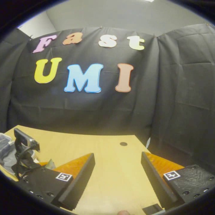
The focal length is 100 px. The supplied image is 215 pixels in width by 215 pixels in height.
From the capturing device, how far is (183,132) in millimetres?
464

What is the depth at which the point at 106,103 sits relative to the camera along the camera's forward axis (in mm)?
797

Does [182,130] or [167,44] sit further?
[167,44]

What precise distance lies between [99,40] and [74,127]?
38.66 inches

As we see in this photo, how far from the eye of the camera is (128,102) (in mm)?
802

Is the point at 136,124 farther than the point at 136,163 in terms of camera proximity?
Yes

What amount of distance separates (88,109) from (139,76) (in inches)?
21.99

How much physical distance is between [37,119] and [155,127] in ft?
3.743

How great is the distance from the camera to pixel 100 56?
75.4 cm

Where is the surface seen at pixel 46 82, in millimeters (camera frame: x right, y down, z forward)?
(-602, -276, 762)

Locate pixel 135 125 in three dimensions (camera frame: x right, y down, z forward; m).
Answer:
(0.243, 0.182, 0.804)

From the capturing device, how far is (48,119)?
0.786 meters

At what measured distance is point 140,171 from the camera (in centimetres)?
31.8

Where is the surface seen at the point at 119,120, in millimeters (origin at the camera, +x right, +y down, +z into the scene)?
(104, 128, 813)

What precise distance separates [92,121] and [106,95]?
0.273 metres

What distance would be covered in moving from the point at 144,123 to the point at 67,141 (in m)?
0.645

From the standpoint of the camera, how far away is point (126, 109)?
80.8 centimetres

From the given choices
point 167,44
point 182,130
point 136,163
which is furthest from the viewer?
point 167,44

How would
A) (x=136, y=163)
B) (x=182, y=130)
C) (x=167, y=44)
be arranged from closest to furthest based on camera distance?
(x=136, y=163)
(x=182, y=130)
(x=167, y=44)

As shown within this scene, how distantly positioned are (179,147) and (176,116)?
25.9 centimetres

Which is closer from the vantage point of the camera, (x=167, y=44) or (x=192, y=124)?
(x=192, y=124)

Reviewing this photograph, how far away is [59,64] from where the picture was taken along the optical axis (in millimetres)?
755

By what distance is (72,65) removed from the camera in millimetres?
759
